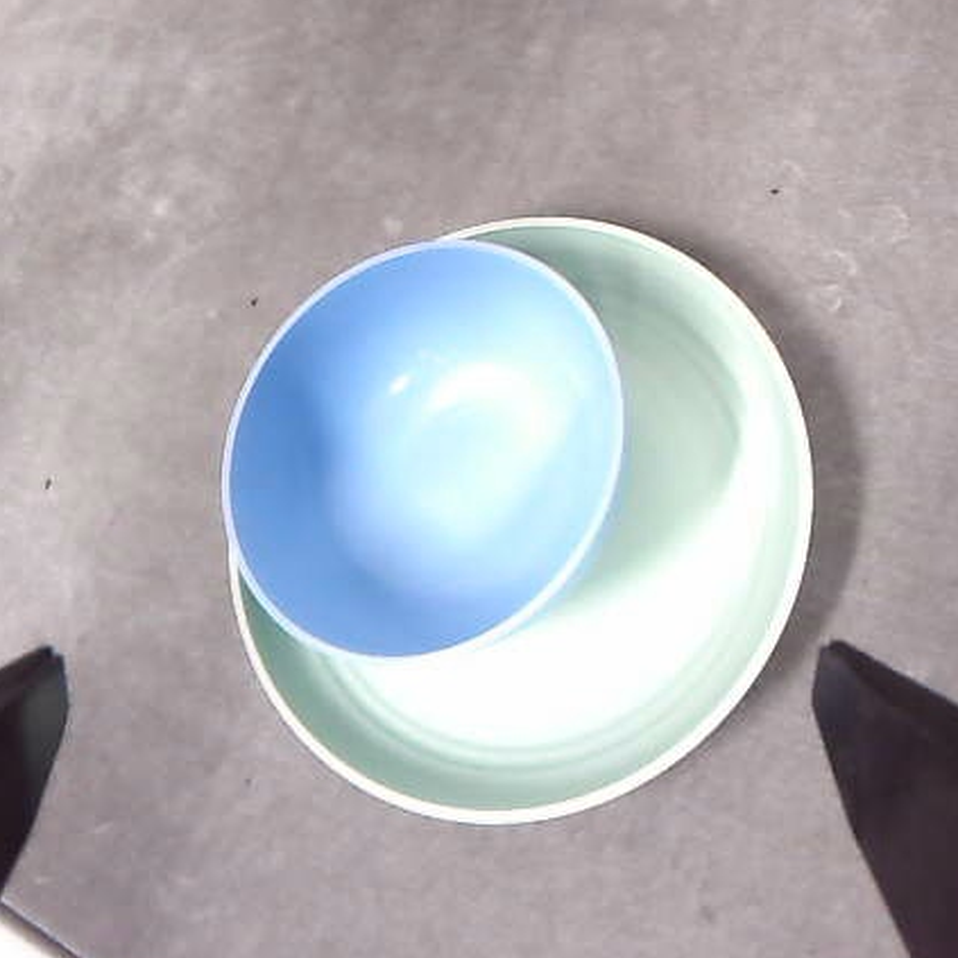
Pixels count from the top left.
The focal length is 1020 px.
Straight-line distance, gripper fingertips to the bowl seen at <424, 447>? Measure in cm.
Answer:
roughly 25.1 cm
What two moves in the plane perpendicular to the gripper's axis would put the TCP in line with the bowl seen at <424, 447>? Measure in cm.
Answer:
0.6 cm to the left / 6.8 cm down
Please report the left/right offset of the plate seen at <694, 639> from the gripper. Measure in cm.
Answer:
7.7 cm to the right
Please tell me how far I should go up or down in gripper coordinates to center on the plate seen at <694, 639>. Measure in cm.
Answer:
10.1 cm down
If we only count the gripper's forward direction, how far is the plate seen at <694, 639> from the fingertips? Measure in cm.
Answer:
roughly 16.5 cm
